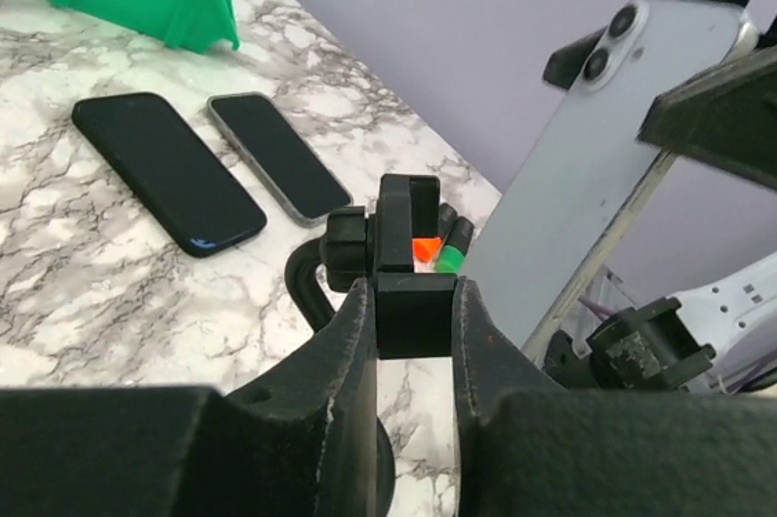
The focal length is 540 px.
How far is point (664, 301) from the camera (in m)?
0.46
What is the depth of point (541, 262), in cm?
20.2
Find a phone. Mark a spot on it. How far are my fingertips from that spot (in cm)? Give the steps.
Where the fingertips would meet: pixel (420, 293), depth ≈ 14.9 cm
Phone: pixel (174, 175), depth ≈ 40.4 cm
Forward = object depth − fingertip depth = 40.4 − 14.9 = 25.5 cm
Right of the fingertips ≈ -19.7 cm
Down from the fingertips ≈ -5.6 cm
Straight-line distance = √(forward² + right² + down²) = √(25.5² + (-19.7)² + (-5.6)²) = 32.7 cm
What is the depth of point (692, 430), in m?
0.03
